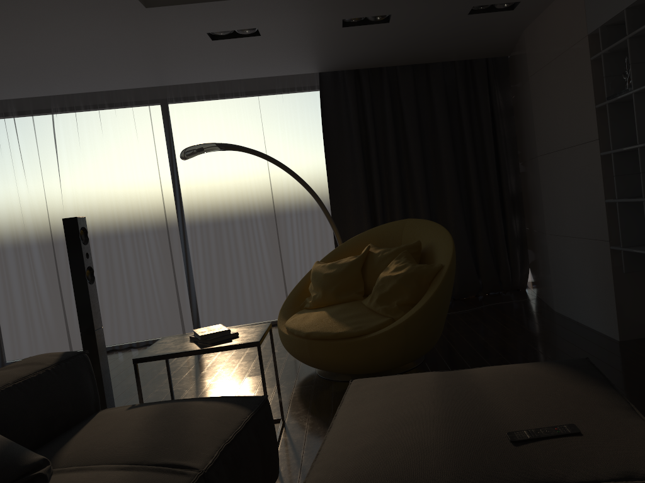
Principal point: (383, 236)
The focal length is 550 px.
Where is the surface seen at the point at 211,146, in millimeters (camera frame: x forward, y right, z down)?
(4230, -1308, -682)

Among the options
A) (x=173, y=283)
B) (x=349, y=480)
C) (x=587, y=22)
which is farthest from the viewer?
(x=173, y=283)

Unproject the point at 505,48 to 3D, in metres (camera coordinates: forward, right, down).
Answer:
(5.37, 1.19, -1.82)

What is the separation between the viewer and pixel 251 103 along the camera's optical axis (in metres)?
5.80

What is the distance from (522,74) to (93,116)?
4.23m

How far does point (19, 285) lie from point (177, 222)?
5.31 feet

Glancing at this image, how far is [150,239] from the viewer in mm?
5651

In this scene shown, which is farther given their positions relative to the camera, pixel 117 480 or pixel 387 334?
pixel 387 334

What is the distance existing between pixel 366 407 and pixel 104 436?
3.06 feet

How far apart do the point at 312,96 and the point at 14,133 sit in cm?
293

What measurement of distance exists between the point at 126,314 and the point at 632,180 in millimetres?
4881

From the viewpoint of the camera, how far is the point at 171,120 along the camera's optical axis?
5625 millimetres

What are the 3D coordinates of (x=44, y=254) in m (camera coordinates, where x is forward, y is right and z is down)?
(5.50, -3.36, 0.18)

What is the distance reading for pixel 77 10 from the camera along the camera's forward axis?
327 centimetres

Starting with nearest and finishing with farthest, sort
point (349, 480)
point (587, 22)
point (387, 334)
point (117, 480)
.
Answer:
point (349, 480) < point (117, 480) < point (387, 334) < point (587, 22)

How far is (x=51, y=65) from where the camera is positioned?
13.8 ft

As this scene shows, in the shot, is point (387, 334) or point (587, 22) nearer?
point (387, 334)

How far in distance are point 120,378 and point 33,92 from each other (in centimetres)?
262

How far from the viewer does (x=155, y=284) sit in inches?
223

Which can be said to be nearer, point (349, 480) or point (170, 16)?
point (349, 480)

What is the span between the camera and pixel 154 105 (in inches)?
222

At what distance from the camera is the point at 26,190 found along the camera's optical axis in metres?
5.48

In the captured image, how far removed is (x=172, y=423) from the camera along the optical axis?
2.04m
